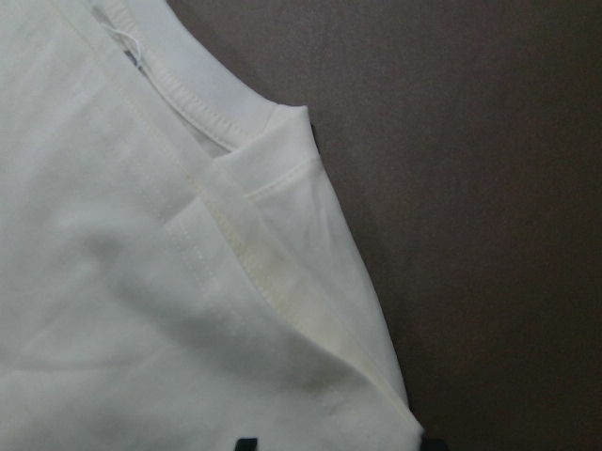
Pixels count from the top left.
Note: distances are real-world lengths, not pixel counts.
point (548, 342) distance from point (171, 75) = 18.8 cm
depth at point (473, 339) = 15.6 cm
distance camera to point (260, 138) = 18.1 cm
